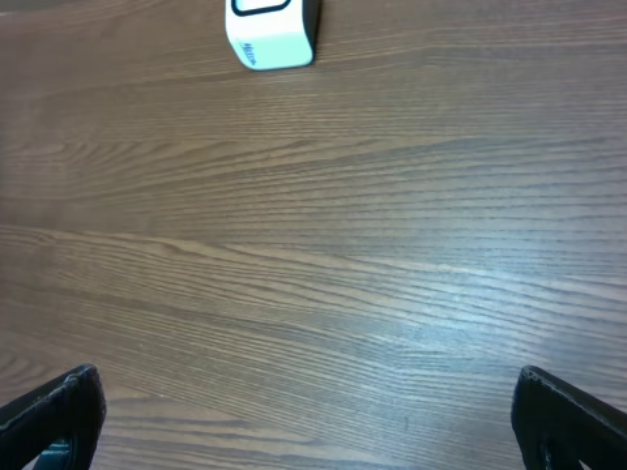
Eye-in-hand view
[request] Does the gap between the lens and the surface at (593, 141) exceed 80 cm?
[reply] No.
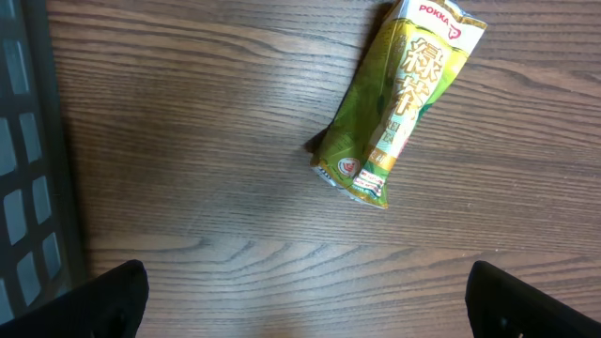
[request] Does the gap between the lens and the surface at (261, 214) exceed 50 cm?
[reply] No.
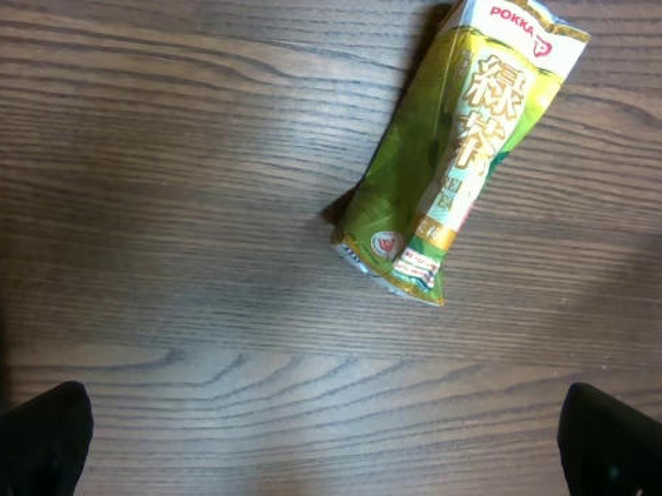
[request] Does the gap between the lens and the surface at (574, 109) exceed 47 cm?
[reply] No.
